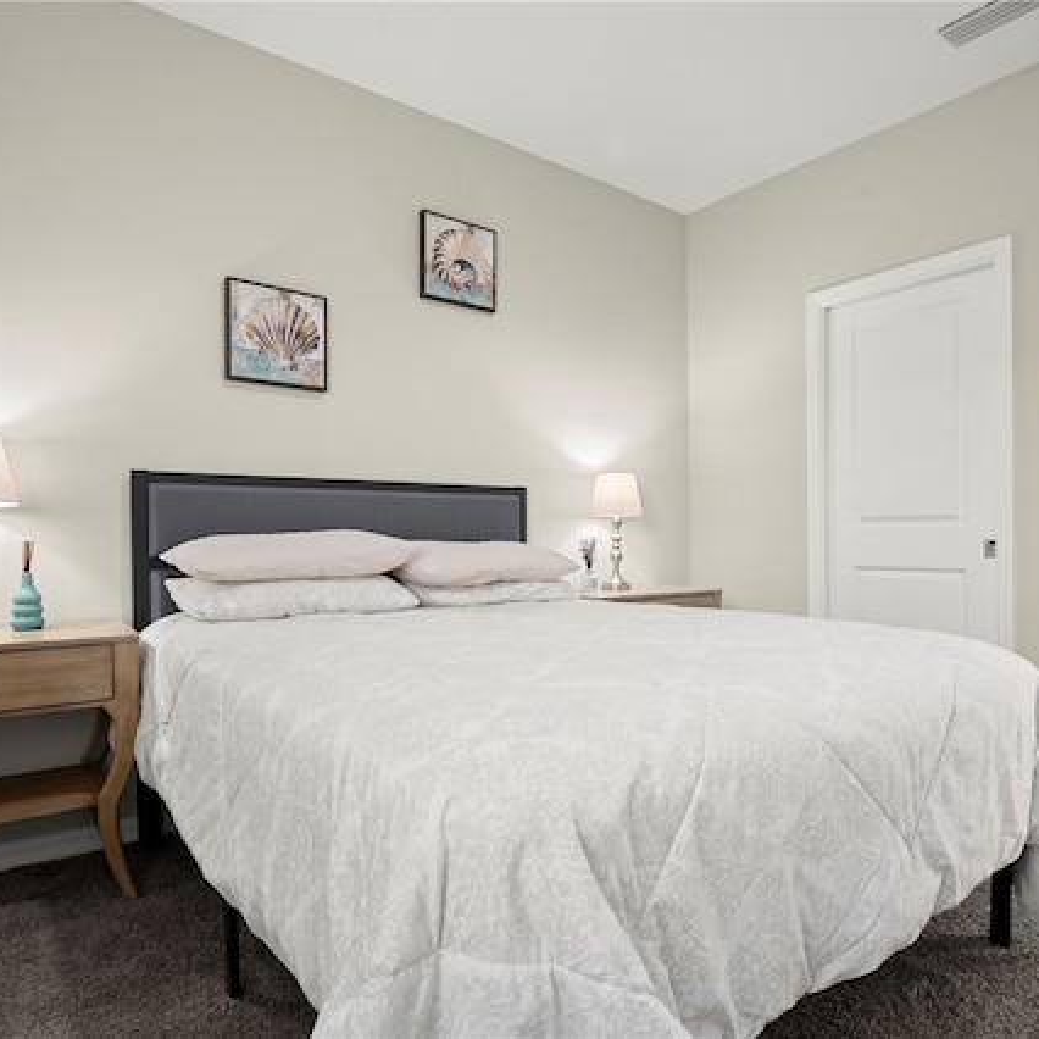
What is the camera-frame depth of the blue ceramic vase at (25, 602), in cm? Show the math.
Edges: (27, 573), (27, 631)
Real size across the view ~ 15.5 cm
Size in the image = 631 - 573 = 58 px
Focal length ~ 810 px
Distance from the camera = focal length * real size / size in the image = 810 * 15.5 / 58 = 216.5 cm
